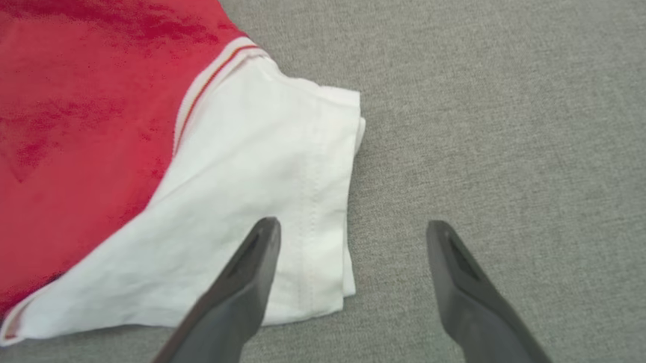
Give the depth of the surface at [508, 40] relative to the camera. 0.186 meters
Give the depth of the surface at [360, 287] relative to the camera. 0.149 meters
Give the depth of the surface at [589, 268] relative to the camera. 0.142 meters
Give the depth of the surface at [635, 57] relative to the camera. 0.176 meters
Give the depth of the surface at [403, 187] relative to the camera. 0.162 meters
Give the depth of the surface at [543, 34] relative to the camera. 0.186 meters
